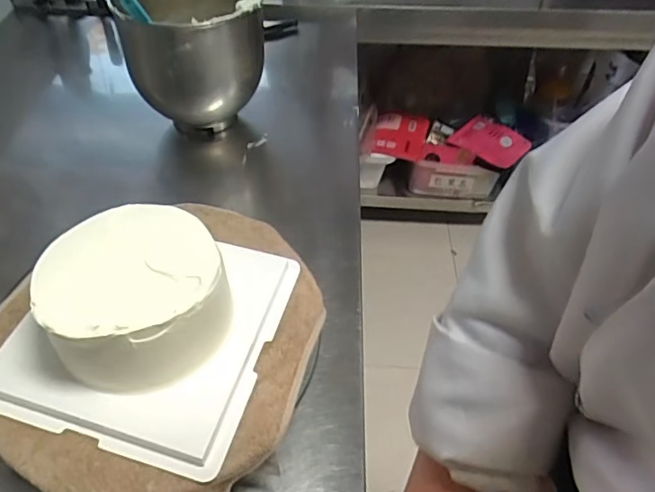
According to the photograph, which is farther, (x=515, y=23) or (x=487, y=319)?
(x=515, y=23)

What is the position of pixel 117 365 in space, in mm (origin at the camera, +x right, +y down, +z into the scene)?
(-162, 92, 399)

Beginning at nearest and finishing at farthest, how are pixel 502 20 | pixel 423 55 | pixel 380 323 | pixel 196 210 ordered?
pixel 196 210
pixel 502 20
pixel 380 323
pixel 423 55

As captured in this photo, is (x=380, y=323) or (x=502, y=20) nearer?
(x=502, y=20)

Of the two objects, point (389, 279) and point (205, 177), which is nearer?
point (205, 177)

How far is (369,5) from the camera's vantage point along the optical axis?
3.983 feet

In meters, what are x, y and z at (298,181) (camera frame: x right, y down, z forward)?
(-0.045, -0.098, 0.805)

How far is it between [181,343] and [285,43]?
88.4cm

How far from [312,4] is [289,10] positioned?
2.41 inches

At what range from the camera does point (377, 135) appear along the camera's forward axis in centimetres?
162.6

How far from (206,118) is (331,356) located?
17.38 inches

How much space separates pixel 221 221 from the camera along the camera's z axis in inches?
23.59

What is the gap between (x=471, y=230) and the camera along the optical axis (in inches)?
70.62

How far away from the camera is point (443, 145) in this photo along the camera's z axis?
162.2 centimetres

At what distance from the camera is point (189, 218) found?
1.564ft

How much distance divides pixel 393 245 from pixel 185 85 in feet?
3.613

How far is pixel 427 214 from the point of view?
1.776 meters

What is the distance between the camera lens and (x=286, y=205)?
77.6 cm

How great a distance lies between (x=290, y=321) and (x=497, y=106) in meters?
1.419

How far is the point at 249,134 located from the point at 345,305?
400 mm

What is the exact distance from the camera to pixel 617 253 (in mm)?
263

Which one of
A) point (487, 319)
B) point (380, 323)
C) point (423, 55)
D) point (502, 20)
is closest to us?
point (487, 319)

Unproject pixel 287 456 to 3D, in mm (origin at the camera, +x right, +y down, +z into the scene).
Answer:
(-40, 208, 523)
